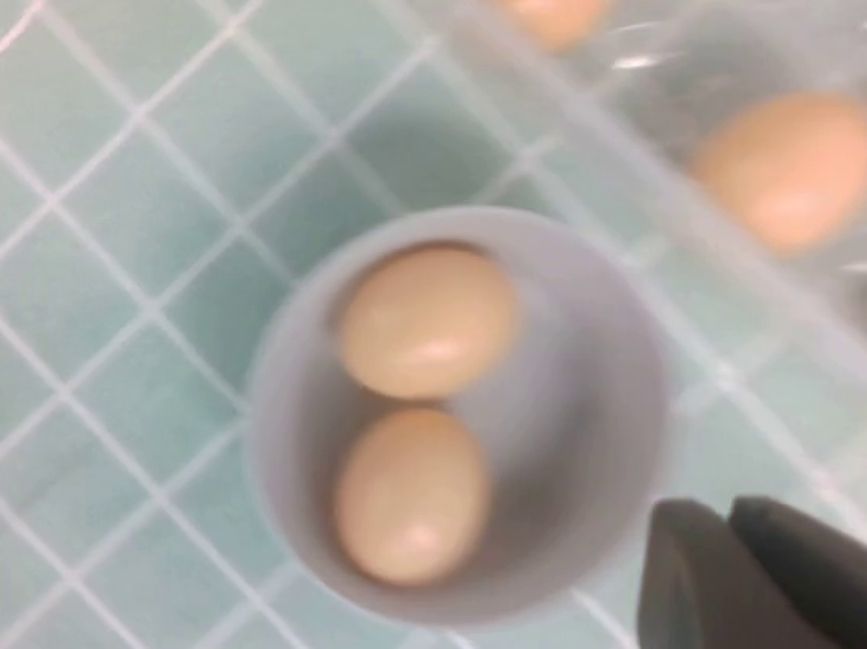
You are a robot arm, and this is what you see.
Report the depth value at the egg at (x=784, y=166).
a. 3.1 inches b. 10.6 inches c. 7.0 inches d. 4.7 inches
b. 10.6 inches
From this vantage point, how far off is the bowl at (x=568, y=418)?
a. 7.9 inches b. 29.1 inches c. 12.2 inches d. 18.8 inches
c. 12.2 inches
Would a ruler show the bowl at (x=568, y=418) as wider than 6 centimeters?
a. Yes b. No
a. Yes
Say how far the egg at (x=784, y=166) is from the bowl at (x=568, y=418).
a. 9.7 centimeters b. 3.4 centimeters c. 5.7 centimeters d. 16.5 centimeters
a. 9.7 centimeters
